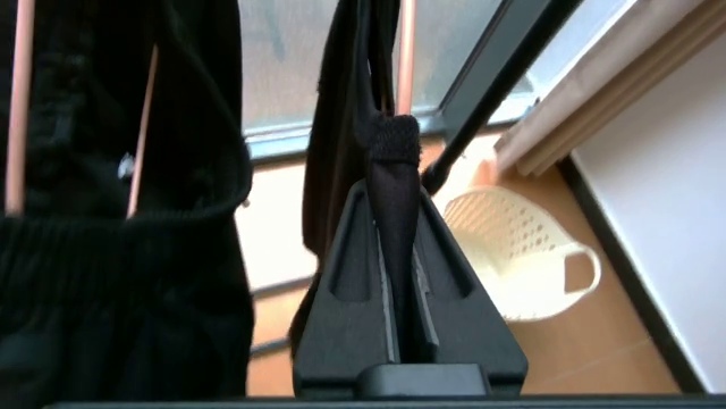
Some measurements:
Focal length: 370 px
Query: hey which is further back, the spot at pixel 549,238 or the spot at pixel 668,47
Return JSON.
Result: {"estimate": "spot at pixel 549,238"}
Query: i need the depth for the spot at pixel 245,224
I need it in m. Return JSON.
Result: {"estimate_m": 1.238}
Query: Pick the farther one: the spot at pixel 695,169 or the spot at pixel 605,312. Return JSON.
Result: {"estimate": "spot at pixel 605,312"}
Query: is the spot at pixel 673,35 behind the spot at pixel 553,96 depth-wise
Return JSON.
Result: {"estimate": false}
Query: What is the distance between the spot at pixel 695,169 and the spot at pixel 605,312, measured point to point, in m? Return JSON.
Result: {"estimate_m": 0.565}
